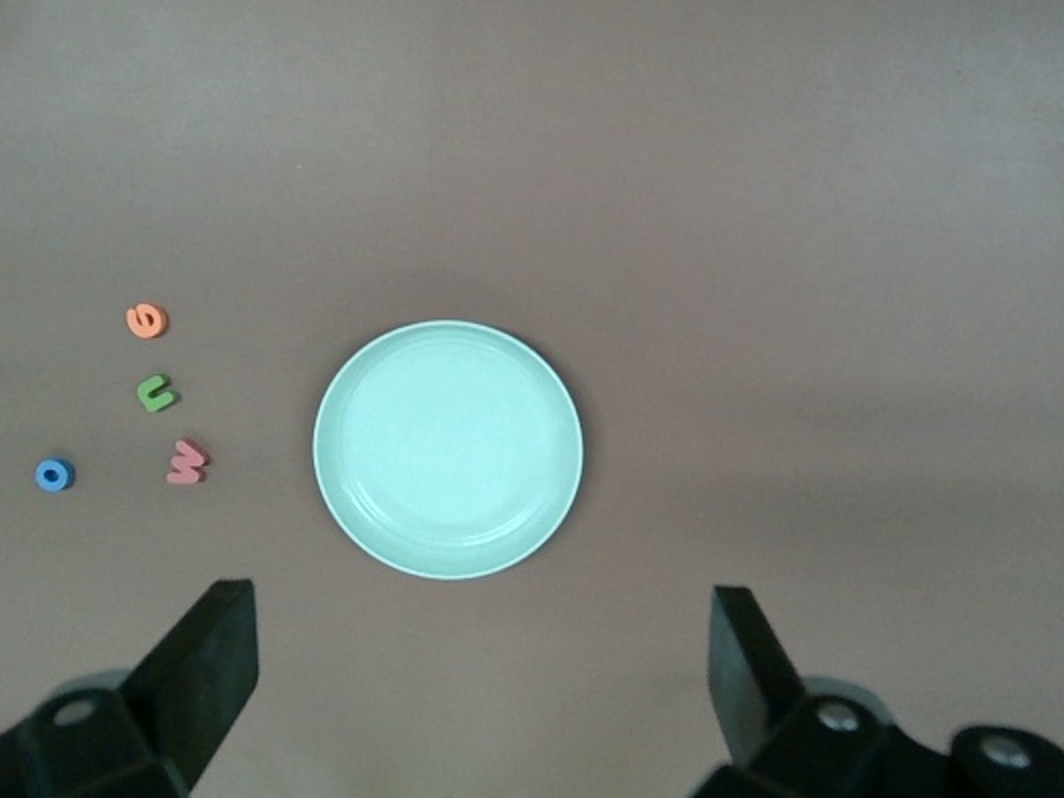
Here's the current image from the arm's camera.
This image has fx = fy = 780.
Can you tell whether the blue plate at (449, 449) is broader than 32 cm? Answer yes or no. No
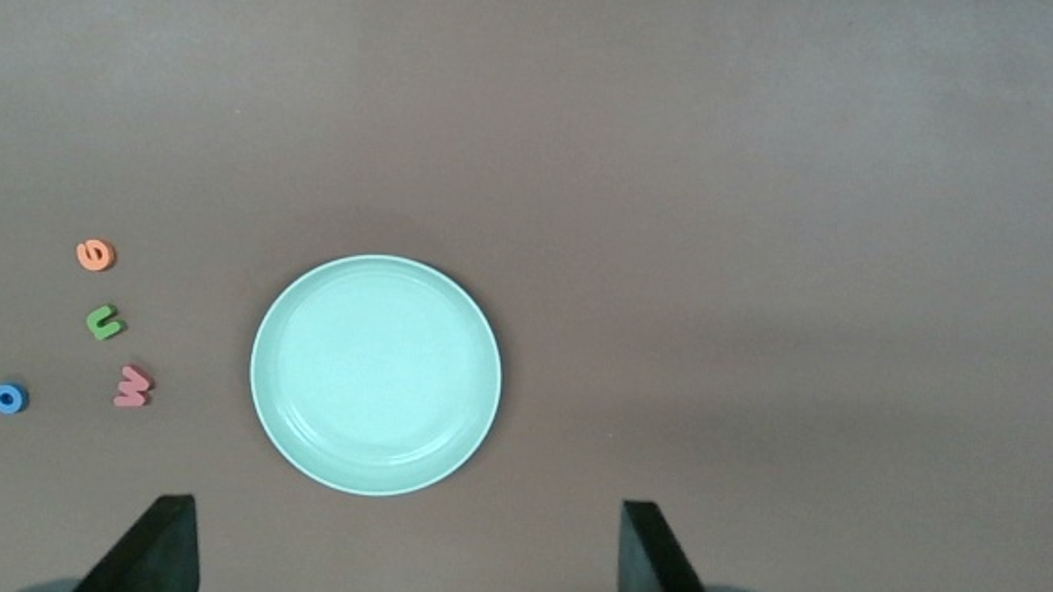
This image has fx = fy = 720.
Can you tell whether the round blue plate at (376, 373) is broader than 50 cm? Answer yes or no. No
